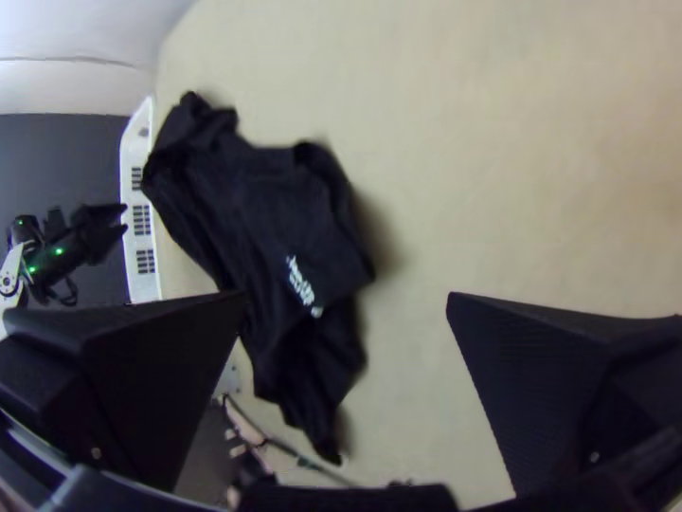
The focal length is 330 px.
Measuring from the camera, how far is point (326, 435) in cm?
30.1

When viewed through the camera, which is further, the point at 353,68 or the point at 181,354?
the point at 353,68

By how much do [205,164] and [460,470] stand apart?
47.7 cm

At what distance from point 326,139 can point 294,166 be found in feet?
0.12

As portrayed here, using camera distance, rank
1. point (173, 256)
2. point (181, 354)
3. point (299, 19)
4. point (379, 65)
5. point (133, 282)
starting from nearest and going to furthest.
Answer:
point (181, 354), point (379, 65), point (299, 19), point (173, 256), point (133, 282)

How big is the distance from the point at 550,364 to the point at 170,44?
0.82 metres

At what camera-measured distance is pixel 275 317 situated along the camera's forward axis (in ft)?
0.95

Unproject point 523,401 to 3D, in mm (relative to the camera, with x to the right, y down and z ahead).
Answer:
(43, 36, 64)

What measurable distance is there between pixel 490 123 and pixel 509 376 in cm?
16.9

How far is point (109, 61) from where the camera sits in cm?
75.0

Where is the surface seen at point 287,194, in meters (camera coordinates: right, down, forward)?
(-0.045, -0.051, 0.269)

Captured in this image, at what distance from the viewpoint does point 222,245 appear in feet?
1.19

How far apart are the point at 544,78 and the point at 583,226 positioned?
94 millimetres

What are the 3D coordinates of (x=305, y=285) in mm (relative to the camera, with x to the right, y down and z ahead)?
(-28, 24, 256)

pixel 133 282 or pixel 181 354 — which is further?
pixel 133 282

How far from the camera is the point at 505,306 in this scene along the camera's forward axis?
7.4 cm

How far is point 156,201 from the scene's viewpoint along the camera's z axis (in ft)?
1.57

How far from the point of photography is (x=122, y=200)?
2.869 feet

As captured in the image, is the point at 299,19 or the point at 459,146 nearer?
the point at 459,146

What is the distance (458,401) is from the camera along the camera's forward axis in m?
0.23

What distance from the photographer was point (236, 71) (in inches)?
14.33

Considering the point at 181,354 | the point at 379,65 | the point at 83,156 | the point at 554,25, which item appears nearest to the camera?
the point at 181,354

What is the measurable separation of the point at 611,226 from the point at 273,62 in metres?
0.35
